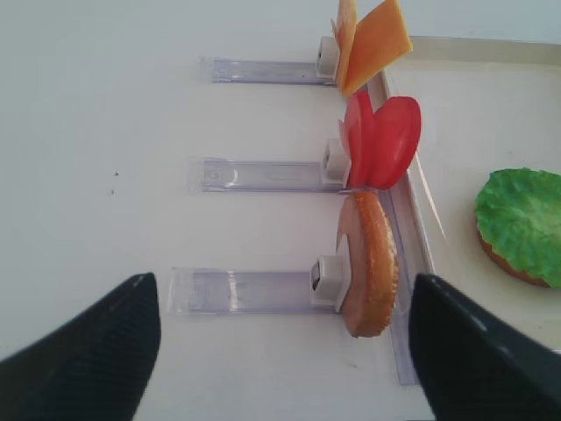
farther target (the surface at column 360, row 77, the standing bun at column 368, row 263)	surface at column 360, row 77
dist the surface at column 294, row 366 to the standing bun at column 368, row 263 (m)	0.10
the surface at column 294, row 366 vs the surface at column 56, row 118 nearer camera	surface at column 294, row 366
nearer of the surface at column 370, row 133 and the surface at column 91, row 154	surface at column 370, row 133
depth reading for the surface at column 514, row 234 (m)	0.35
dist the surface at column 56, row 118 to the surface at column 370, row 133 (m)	0.30
